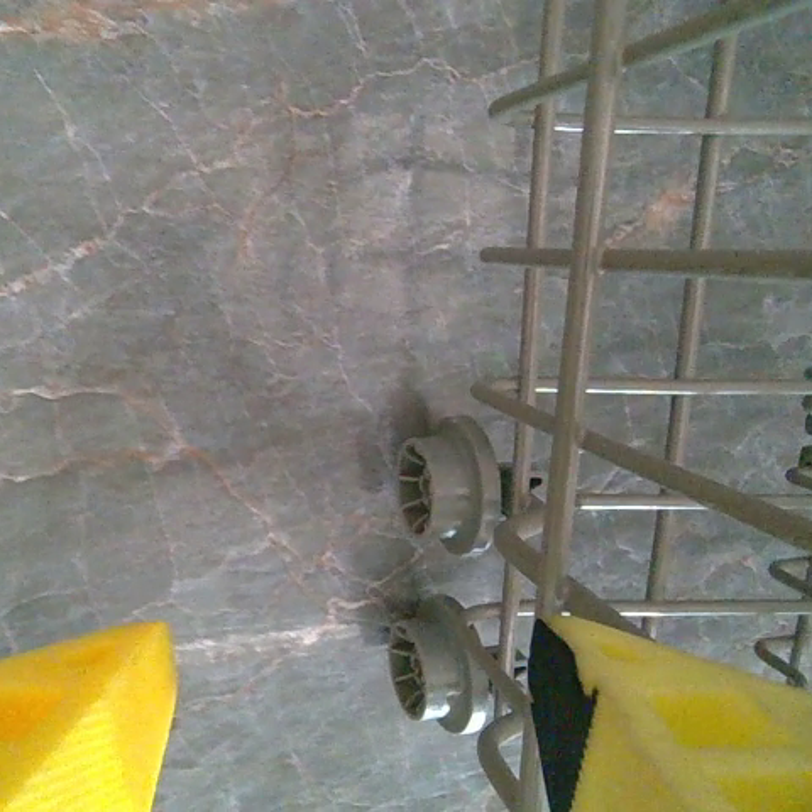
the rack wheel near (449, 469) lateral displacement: right: 2.4 cm
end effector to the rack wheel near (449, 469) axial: 6.6 cm
